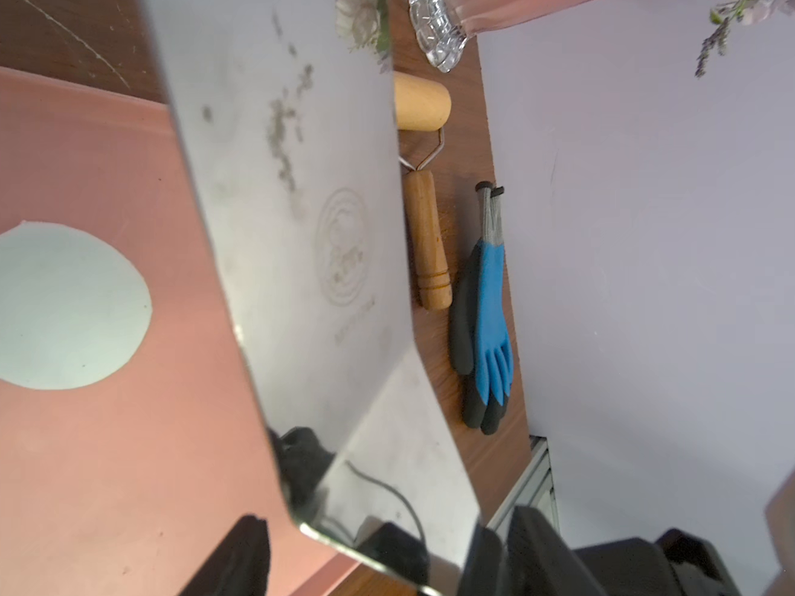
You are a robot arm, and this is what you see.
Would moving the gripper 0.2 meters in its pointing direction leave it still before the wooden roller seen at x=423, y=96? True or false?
True.

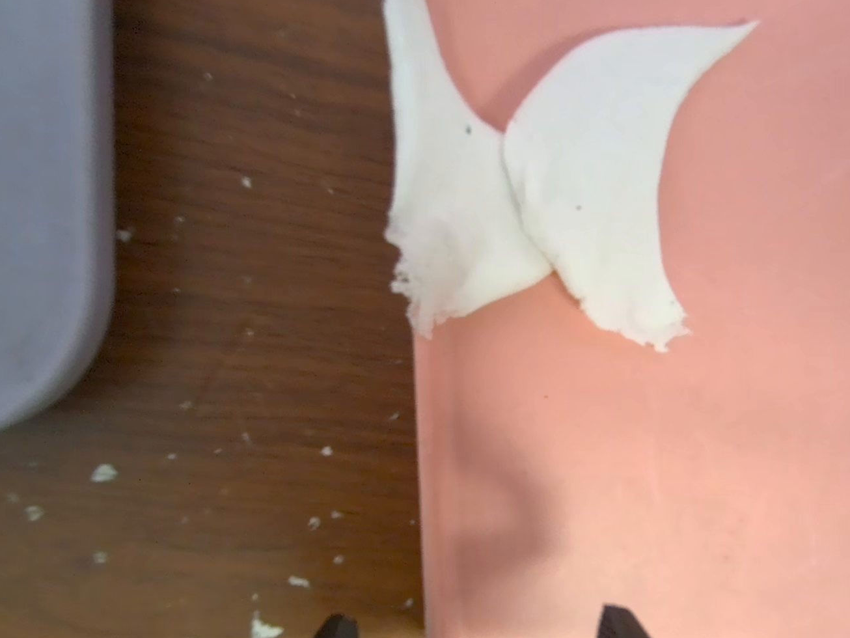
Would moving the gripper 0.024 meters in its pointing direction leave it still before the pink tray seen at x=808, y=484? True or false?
True.

